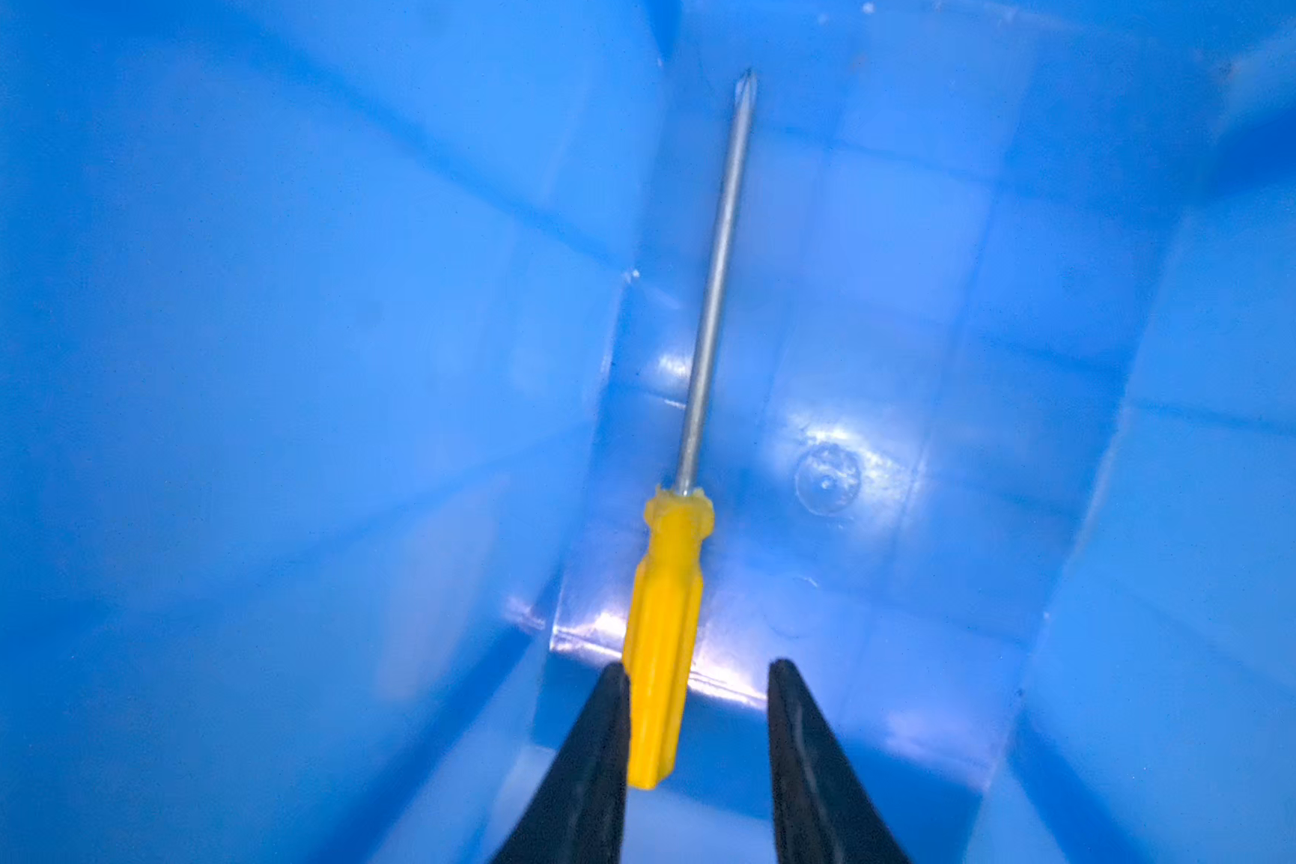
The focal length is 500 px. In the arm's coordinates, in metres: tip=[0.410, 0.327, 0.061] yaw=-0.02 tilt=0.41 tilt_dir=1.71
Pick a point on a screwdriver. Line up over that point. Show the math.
Screwdriver: pixel (665, 633)
Spot straight below the gripper: (673, 615)
Offset right in the picture: about -0.002 m
Offset up in the picture: about -0.004 m
Picture right, in the arm's axes = (cos(yaw), sin(yaw)) = (cos(-0.02), sin(-0.02)) = (1.000, -0.020)
Picture up, in the arm's axes = (-sin(yaw), cos(yaw)) = (0.020, 1.000)
Move = offset right * picture right + offset up * picture up = -0.002 * (1.000, -0.020) + (-0.004) * (0.020, 1.000) = (-0.002, -0.004) m
Goal = tip + move = (0.410, 0.327) + (-0.002, -0.004) = (0.408, 0.323) m
Length of the move = sqrt((-0.002)^2 + (-0.004)^2) = 0.004 m
Lined up already (within 0.02 m)? 0.004 < 0.02, so yes
